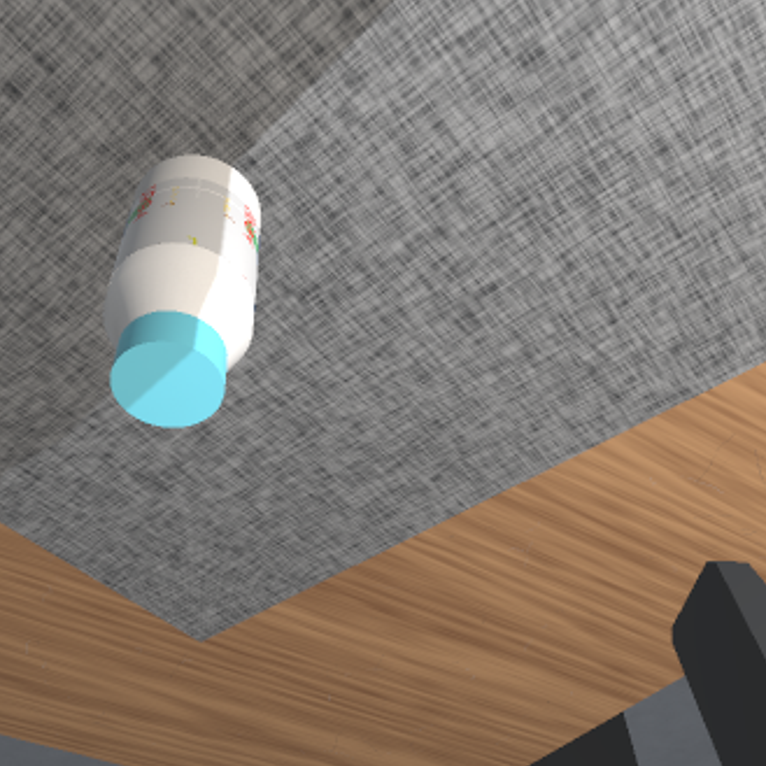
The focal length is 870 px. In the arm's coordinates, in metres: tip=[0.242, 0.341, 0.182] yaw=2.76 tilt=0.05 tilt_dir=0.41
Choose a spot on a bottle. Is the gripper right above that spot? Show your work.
Bottle: pixel (182, 289)
Spot straight below the gripper: (287, 9)
Error right in the picture ≈ -0.026 m
Error up in the picture ≈ -0.049 m
Picture right, in the arm's axes = (cos(yaw), sin(yaw)) = (cos(2.76), sin(2.76)) = (-0.928, 0.372)
Picture up, in the arm's axes = (-sin(yaw), cos(yaw)) = (-0.372, -0.928)
Move = error right × picture right + error up × picture up = -0.026 × (-0.928, 0.372) + (-0.049) × (-0.372, -0.928) = (0.042, 0.036) m
Target = tip + move = (0.242, 0.341) + (0.042, 0.036) = (0.284, 0.377) m
Distance to move = √(0.042² + 0.036²) = 0.055 m
Lined up (within 0.02 m)? 0.055 ≥ 0.02, so no
